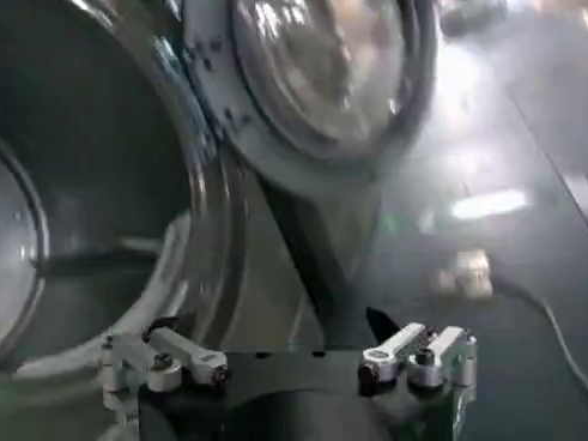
depth diff the spot at x=359, y=255 - the spot at x=204, y=224 ... 18.3 in
depth to the spot at x=308, y=346 ... 29.9 in
direct distance the spot at x=356, y=225–the spot at x=204, y=224 ... 21.2 in
sensor-to-spot at x=182, y=254 distance ... 22.8 in
viewer distance to the spot at x=253, y=255 ... 26.6 in
the spot at x=223, y=223 → the spot at x=359, y=255 length ... 21.2 in
